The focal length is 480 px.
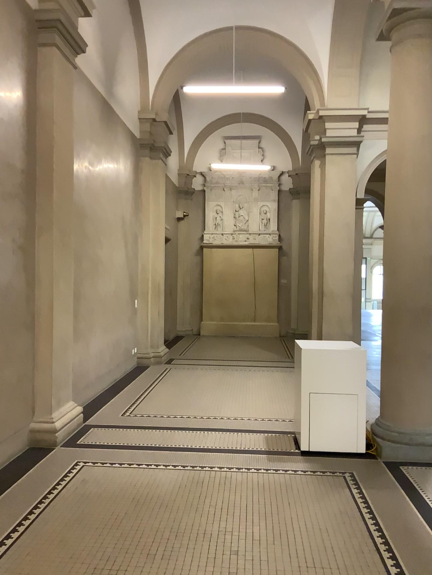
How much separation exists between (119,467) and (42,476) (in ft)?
2.02

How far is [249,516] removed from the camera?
328 centimetres

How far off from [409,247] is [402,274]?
26 cm

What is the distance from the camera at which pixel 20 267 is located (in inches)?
173

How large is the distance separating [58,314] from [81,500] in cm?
193

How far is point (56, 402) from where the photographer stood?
4.83 meters

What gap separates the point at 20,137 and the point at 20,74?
1.92ft

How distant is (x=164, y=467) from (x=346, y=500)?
1519mm

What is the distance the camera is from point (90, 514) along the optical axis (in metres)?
3.28

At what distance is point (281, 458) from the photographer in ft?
14.3

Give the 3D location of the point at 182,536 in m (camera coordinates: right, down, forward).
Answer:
(-0.21, 1.61, 3.02)

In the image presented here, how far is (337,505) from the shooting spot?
3.45m

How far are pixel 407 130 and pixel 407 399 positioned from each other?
2.54 m

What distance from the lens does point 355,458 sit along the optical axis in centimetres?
443

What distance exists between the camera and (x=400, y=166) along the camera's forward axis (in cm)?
452

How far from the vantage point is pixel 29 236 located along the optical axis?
14.9 feet

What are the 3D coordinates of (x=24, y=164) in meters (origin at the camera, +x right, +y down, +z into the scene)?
(-1.79, -1.10, 4.50)

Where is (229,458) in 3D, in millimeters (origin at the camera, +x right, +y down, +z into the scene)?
(130, 1599, 4324)
